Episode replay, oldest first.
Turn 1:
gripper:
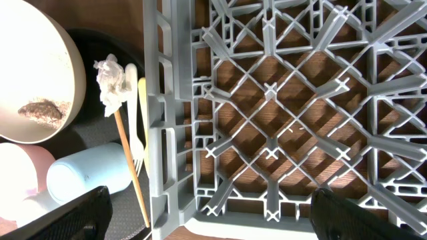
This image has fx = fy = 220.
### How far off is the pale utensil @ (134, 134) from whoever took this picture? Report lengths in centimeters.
30.2 centimetres.

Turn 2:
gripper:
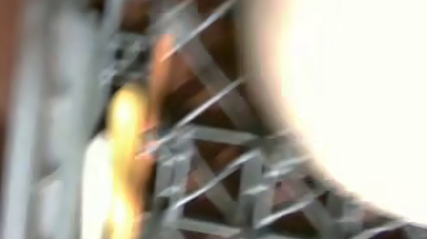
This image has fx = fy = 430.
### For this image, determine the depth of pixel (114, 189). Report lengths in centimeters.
24.1 centimetres.

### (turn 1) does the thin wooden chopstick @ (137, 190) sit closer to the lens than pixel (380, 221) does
Nope.

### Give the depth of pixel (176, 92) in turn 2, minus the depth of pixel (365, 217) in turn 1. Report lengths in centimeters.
18.2 centimetres.

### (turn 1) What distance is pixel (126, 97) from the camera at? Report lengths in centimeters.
29.7 centimetres.

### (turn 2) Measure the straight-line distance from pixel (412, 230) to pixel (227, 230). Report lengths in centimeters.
10.3 centimetres.

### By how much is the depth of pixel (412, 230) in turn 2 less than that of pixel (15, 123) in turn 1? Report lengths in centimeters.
9.0 centimetres.

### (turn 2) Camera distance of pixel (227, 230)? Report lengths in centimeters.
25.8 centimetres.

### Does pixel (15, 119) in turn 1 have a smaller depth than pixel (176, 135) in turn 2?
Nope.

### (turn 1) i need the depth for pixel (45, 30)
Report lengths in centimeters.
32.6 centimetres.

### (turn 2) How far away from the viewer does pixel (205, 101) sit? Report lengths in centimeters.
24.9 centimetres.

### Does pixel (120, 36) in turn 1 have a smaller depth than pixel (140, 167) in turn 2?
Nope.

